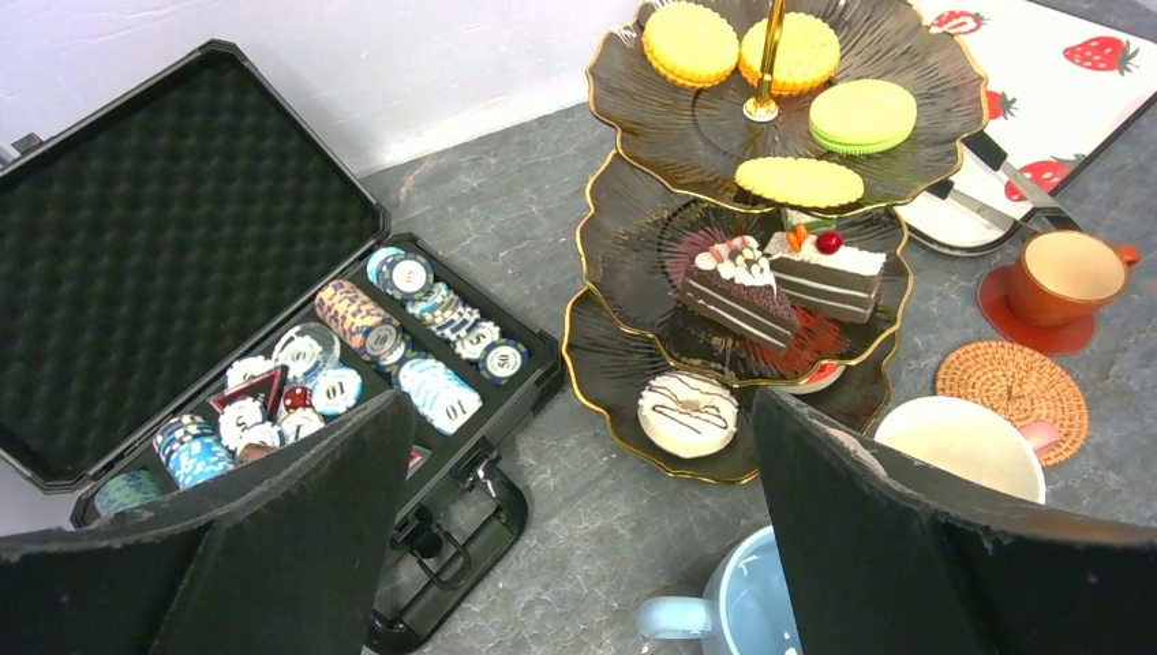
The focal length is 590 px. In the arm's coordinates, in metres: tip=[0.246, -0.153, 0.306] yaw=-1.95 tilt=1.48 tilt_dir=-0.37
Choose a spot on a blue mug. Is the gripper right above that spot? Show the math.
Blue mug: at (677, 614)
Going straight down, the gripper lands at: (646, 603)
Error right in the image ~ 0.020 m
Error up in the image ~ -0.020 m
Image right, in the arm's axes = (cos(yaw), sin(yaw)) = (cos(-1.95), sin(-1.95)) = (-0.370, -0.929)
Image up, in the arm's axes = (-sin(yaw), cos(yaw)) = (0.929, -0.370)
Move = error right * image right + error up * image up = 0.020 * (-0.370, -0.929) + (-0.020) * (0.929, -0.370) = (-0.026, -0.011) m
Goal = tip + move = (0.246, -0.153) + (-0.026, -0.011) = (0.220, -0.164) m
Length of the move = sqrt((-0.026)**2 + (-0.011)**2) = 0.028 m
Lined up (within 0.02 m)? 0.028 >= 0.02, so no
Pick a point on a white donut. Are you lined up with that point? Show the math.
White donut: at (688, 408)
Going straight down, the gripper lands at: (646, 603)
Error right in the image ~ 0.039 m
Error up in the image ~ 0.118 m
Image right, in the arm's axes = (cos(yaw), sin(yaw)) = (cos(-1.95), sin(-1.95)) = (-0.370, -0.929)
Image up, in the arm's axes = (-sin(yaw), cos(yaw)) = (0.929, -0.370)
Move = error right * image right + error up * image up = 0.039 * (-0.370, -0.929) + 0.118 * (0.929, -0.370) = (0.095, -0.080) m
Goal = tip + move = (0.246, -0.153) + (0.095, -0.080) = (0.341, -0.233) m
Length of the move = sqrt(0.095**2 + (-0.080)**2) = 0.124 m
Lined up (within 0.02 m)? 0.124 >= 0.02, so no
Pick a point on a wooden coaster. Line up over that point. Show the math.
Wooden coaster: at (993, 374)
Going straight down, the gripper lands at: (646, 603)
Error right in the image ~ 0.268 m
Error up in the image ~ 0.144 m
Image right, in the arm's axes = (cos(yaw), sin(yaw)) = (cos(-1.95), sin(-1.95)) = (-0.370, -0.929)
Image up, in the arm's axes = (-sin(yaw), cos(yaw)) = (0.929, -0.370)
Move = error right * image right + error up * image up = 0.268 * (-0.370, -0.929) + 0.144 * (0.929, -0.370) = (0.035, -0.302) m
Goal = tip + move = (0.246, -0.153) + (0.035, -0.302) = (0.281, -0.455) m
Length of the move = sqrt(0.035**2 + (-0.302)**2) = 0.304 m
Lined up before moving (within 0.02 m)? 0.304 >= 0.02, so no
